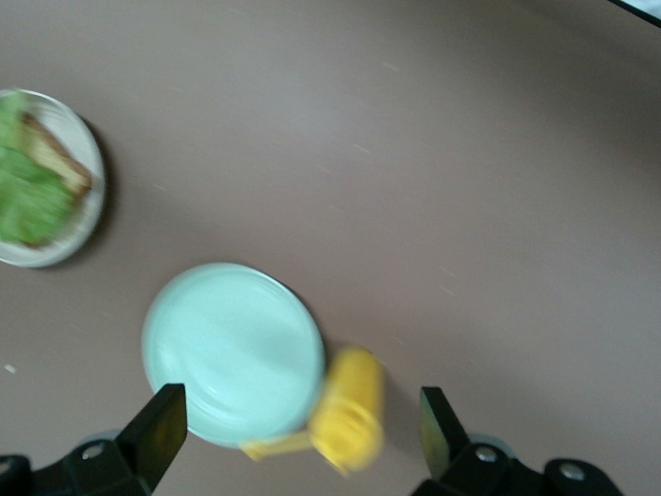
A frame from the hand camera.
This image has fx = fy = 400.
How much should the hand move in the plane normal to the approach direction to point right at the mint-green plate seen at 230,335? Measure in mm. 101 mm to the left, 70 mm down.
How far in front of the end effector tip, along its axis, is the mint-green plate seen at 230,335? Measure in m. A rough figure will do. 0.28 m.
